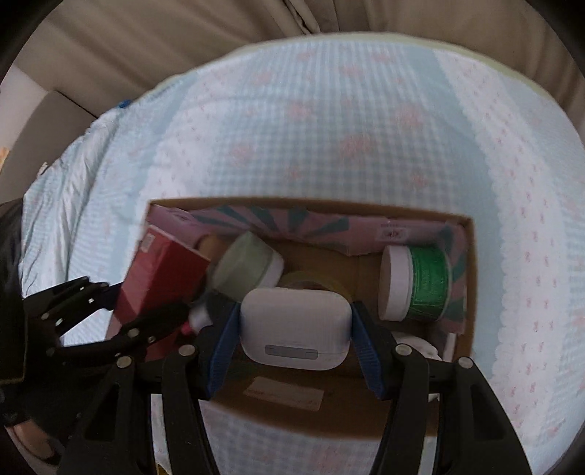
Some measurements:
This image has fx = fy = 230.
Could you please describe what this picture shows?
A black robotic gripper holds a round, light-coloured container above an open box of assorted items, which sits on a pale patterned cloth.
what depth is the point at column 107, row 197 at
Estimated at 41.7 cm.
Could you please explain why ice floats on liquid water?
Ice floats because water expands as it freezes, making it less dense than the liquid.
Which lies at a shorter distance from the camera: the point at column 346, row 267 or the cardboard box near column 470, row 256?
I'd say the cardboard box near column 470, row 256.
Which has the larger depth value, the point at column 475, row 171 or the point at column 316, row 399?
The point at column 475, row 171 lies farther out.
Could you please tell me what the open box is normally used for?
Storing or carrying items
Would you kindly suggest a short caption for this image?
Gripper holding container over open box
